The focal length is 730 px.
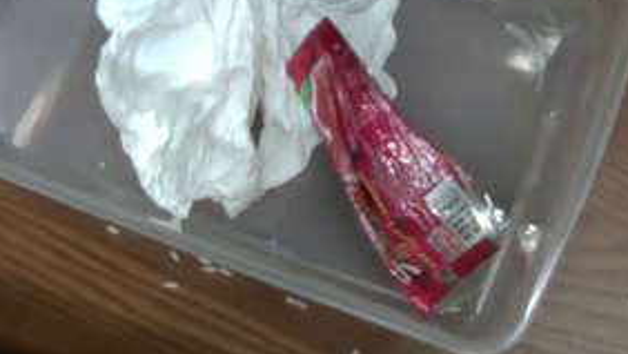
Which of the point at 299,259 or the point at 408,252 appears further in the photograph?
the point at 299,259

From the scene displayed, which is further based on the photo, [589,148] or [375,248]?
[375,248]

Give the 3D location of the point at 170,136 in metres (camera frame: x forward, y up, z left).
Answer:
(0.363, 0.019, 0.067)

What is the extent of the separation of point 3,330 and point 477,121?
0.258m

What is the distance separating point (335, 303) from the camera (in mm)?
340

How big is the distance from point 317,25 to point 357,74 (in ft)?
0.098

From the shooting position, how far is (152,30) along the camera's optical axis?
0.377 meters

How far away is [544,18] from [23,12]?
0.274 meters

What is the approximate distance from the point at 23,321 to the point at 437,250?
0.685ft

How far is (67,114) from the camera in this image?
396 mm

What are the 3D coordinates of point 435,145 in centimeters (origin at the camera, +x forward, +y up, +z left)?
(34.3, 1.5, -5.9)

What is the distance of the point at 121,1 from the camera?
0.389 m

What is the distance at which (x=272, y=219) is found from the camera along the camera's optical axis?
36.8 centimetres

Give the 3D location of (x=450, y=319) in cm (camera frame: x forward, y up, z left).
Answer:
(34.2, -6.9, -6.6)

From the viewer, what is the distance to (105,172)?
38.6 cm

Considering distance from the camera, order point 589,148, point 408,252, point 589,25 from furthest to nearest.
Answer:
1. point 589,25
2. point 408,252
3. point 589,148

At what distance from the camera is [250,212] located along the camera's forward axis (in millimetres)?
370

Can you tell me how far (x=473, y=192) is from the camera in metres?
0.344

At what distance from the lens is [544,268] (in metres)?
0.280

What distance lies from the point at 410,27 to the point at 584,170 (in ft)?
0.500

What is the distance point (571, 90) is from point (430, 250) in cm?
11.3

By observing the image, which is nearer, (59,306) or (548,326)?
(548,326)

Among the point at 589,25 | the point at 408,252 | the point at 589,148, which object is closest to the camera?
the point at 589,148
